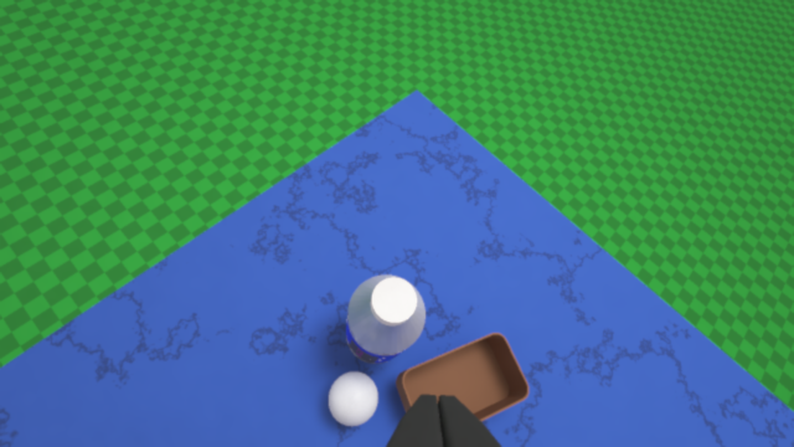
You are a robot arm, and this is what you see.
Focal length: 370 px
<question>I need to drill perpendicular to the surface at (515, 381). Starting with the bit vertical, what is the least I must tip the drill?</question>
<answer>Around 90°</answer>
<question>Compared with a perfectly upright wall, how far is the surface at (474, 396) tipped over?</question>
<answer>Around 90°</answer>
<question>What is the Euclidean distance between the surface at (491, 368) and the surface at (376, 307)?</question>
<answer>Around 7.4 in</answer>
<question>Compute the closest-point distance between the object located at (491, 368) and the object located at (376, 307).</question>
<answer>Around 0.6 in</answer>
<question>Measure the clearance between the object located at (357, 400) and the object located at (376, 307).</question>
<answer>Around 0.5 in</answer>
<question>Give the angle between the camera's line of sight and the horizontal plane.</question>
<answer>Around 64°</answer>
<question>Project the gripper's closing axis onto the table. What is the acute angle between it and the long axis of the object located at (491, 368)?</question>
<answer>Around 24°</answer>
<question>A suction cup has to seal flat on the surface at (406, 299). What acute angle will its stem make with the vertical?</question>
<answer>Around 0°</answer>
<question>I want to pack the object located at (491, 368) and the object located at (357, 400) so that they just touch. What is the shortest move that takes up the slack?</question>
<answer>Around 0.8 in</answer>
